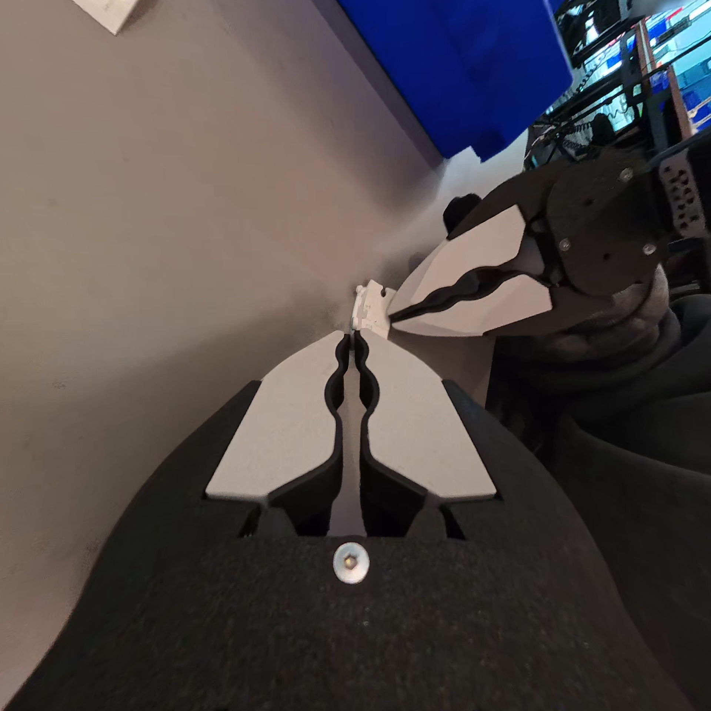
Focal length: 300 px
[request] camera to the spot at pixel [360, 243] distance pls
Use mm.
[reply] 197 mm
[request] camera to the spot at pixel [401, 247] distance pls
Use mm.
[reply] 224 mm
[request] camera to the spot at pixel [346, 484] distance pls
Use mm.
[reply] 164 mm
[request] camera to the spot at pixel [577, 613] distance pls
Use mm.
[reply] 44 mm
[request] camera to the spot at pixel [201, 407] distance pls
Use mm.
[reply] 125 mm
